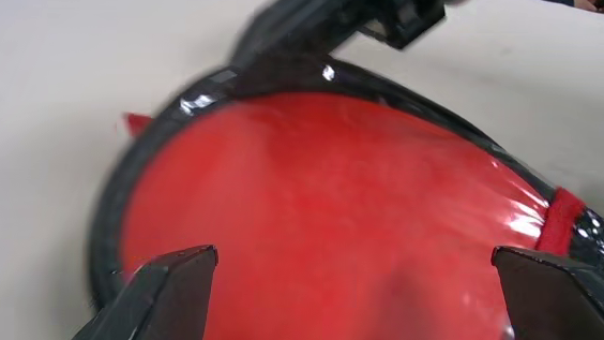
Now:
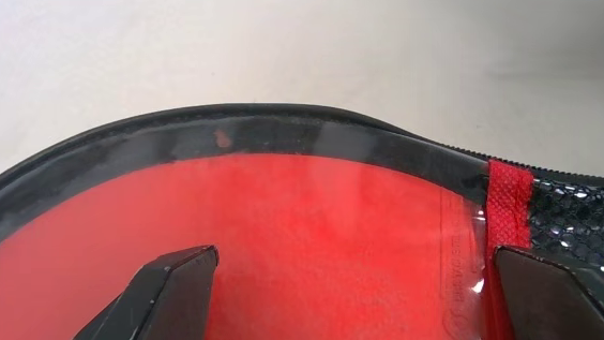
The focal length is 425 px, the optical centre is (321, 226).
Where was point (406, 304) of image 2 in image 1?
[455, 266]
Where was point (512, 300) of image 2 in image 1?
on the gripper
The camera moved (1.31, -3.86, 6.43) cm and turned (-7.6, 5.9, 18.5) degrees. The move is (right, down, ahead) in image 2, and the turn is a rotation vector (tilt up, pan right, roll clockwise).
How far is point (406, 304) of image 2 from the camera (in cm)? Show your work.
In image 1: (455, 266)
Lens distortion: small
With the camera's turn undone = (455, 266) rotated by (7.6, -5.9, -18.5) degrees = (406, 174)
Disparity in y = 174 - 304 = -130 px
Pixels from centre = 174 - 226 = -52 px
Depth = (focal length * move down - pixels from centre * move ahead) / disparity = (425 * (-3.86) - (-52) * 6.43) / (-130) = (-1640.5 - (-334.36)) / (-130) = -1306.14 / (-130) = 10.0 cm
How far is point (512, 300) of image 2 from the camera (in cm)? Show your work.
In image 1: it moves with the camera, so can't triangulate
Depth by eye: about 9.4 cm
